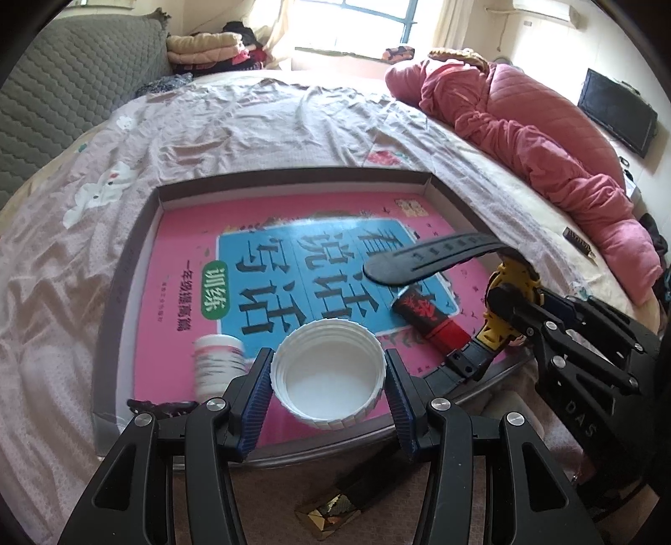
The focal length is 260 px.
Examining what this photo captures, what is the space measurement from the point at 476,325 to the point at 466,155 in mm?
530

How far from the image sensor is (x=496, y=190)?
15.04 inches

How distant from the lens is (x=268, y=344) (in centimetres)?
14.4

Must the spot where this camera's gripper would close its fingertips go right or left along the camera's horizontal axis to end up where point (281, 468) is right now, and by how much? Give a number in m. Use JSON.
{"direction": "left", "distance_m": 0.024}

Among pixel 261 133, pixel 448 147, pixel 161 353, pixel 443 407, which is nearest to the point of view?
pixel 443 407

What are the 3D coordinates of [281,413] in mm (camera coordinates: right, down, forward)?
(-26, 65, 122)

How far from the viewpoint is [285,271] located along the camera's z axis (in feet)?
0.595

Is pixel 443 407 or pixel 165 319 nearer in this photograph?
pixel 443 407

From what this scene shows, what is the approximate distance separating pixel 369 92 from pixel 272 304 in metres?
0.908

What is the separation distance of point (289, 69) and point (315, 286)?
2627mm

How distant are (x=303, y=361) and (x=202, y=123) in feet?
1.632

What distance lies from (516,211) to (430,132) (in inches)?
11.99

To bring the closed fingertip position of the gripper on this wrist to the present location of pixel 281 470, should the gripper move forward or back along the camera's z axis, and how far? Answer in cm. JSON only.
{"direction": "back", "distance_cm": 2.8}

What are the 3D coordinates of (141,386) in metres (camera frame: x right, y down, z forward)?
(-0.109, 0.057, 0.111)

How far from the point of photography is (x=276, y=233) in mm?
206

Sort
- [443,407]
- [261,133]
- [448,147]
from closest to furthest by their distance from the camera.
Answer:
1. [443,407]
2. [261,133]
3. [448,147]

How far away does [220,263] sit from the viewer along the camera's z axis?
0.178 metres

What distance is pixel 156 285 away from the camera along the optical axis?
0.156 meters

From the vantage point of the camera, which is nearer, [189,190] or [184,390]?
[184,390]

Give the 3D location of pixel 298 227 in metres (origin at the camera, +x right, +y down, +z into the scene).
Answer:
(-0.027, -0.051, 0.214)

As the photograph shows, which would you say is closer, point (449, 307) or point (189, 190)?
point (449, 307)

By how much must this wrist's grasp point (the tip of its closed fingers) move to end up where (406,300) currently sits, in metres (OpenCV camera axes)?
(0.049, -0.026, 0.034)

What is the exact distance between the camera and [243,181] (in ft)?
0.724

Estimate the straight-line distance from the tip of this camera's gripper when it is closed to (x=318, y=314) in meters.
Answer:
0.037

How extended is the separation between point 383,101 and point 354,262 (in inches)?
28.01

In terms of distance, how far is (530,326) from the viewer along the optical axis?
0.108 metres

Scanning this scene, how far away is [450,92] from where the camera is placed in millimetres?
600
